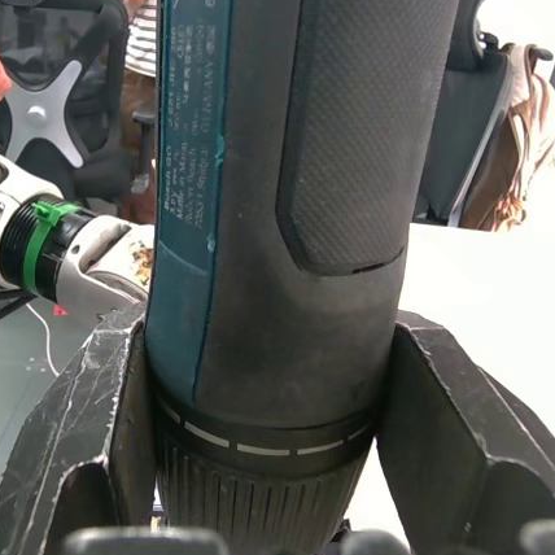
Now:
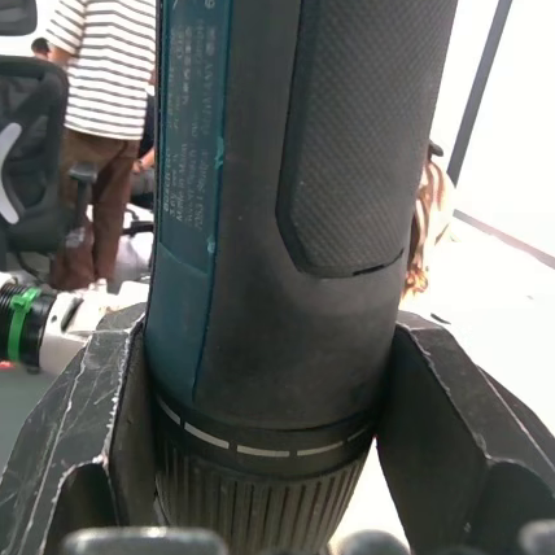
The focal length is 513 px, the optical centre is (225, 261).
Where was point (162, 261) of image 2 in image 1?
on the gripper
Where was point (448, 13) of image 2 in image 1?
on the gripper
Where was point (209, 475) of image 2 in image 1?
on the gripper
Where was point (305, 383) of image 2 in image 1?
on the gripper
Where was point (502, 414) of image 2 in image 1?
on the gripper
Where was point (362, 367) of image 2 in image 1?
on the gripper
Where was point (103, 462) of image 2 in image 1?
on the gripper
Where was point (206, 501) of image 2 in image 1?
on the gripper
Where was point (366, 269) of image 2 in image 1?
on the gripper
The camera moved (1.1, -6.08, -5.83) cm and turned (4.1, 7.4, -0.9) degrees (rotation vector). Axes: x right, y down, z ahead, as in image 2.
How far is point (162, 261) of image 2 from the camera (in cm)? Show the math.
Match in image 1: it moves with the camera, so can't triangulate
Depth ≈ 7.0 cm
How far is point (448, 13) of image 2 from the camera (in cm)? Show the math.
Match in image 1: it moves with the camera, so can't triangulate
Depth ≈ 6.0 cm
